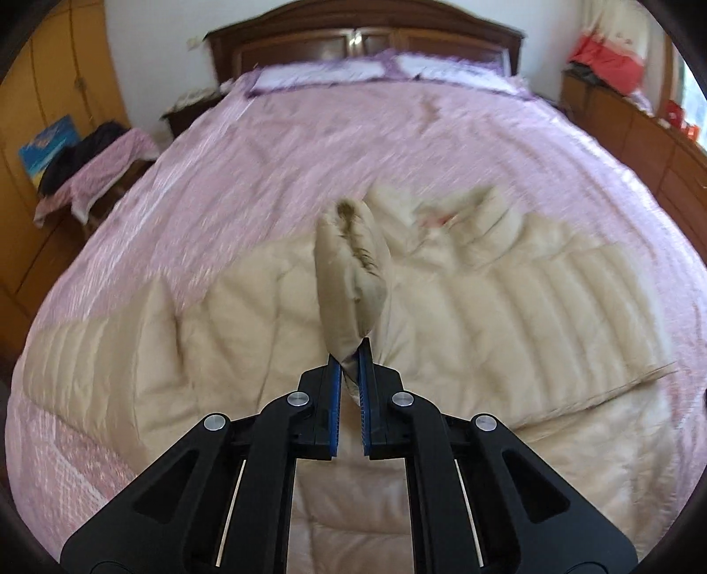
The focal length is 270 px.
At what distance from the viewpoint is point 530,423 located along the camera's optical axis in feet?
0.443

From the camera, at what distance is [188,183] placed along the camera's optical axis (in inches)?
17.20

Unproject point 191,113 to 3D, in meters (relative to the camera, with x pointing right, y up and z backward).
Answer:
(-0.915, 0.980, -1.121)

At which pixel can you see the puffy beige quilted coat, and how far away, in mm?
[508, 317], 188 mm

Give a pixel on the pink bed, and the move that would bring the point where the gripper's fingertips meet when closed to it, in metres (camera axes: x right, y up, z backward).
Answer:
[309, 145], offset (-0.079, 0.305, -0.342)

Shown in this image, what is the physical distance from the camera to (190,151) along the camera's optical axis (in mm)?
585

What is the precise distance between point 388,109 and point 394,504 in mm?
785

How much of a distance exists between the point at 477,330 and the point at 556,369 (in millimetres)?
74

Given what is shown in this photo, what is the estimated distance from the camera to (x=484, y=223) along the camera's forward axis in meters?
0.244

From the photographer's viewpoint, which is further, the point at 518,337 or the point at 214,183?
the point at 214,183

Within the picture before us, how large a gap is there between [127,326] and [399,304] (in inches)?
8.67

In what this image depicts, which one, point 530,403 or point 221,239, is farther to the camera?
point 221,239

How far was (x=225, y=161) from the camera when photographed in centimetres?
48.2

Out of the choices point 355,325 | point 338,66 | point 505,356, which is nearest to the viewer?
point 355,325

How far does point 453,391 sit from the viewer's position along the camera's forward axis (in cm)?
15.6

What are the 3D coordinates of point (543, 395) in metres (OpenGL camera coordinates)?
(0.136, -0.079, -0.142)

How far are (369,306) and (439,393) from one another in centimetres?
8.1

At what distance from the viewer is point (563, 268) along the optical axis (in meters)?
0.201

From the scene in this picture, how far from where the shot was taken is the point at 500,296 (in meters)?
0.201
